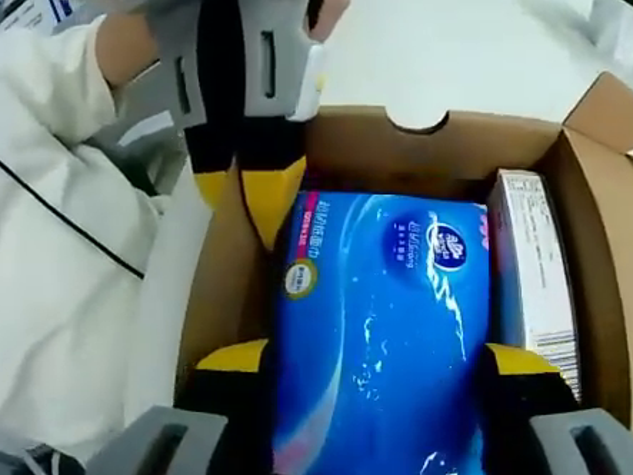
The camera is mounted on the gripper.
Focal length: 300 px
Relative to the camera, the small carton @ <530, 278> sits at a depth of 100 millimeters.
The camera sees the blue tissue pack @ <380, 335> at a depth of 106 millimeters.
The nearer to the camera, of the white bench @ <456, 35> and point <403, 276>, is point <403, 276>.
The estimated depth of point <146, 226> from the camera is 276 millimeters.
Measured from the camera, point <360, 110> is 123 millimeters away.
